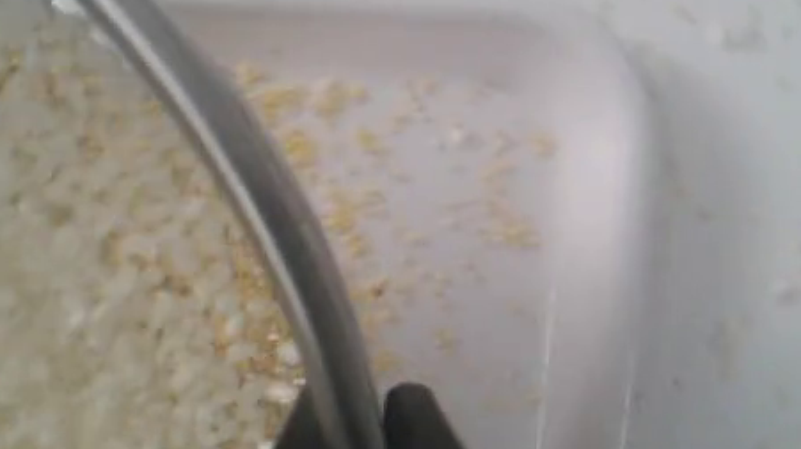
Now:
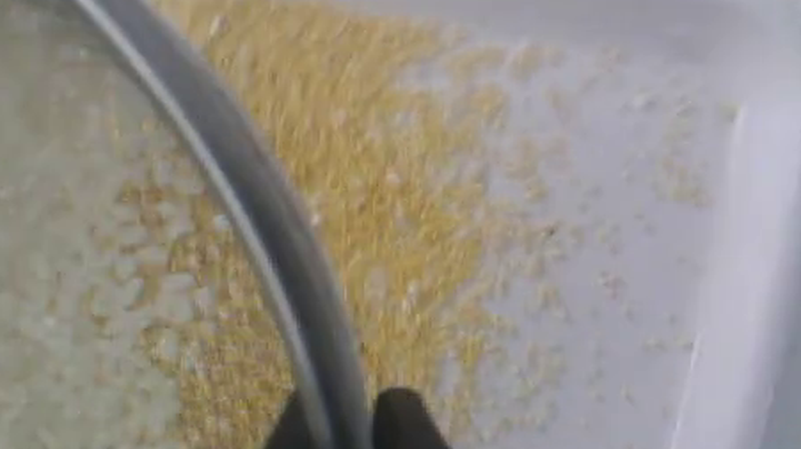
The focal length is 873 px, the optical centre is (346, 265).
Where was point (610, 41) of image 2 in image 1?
[419, 73]
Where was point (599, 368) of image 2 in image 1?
hidden
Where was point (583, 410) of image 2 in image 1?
out of view
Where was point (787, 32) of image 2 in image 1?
[604, 56]
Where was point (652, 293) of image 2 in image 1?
[491, 349]
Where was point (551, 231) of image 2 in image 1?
[378, 292]
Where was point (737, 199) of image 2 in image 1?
[569, 239]
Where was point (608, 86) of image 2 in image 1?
[422, 123]
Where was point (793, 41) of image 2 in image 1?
[610, 66]
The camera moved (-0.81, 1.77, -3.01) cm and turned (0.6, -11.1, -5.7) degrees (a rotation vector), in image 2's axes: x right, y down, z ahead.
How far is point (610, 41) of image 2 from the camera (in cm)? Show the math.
In image 1: (419, 73)
Lens distortion: small
Without the rotation = (419, 73) rotated by (-0.6, 11.1, 5.7) degrees = (613, 93)
Parallax in y = 93 − 41 = 52 px
Pixels from centre = 93 − 265 = -172 px
Depth = (focal length × move down − pixels from centre × move ahead) ÷ parallax = (873 × 1.77 − (-172) × (-3.01)) ÷ 52 = (1545.21 − 517.72) ÷ 52 = 1027.49 ÷ 52 = 19.8 cm
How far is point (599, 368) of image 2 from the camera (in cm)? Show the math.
In image 1: hidden, so can't triangulate
Estimated depth ≈ 20.9 cm
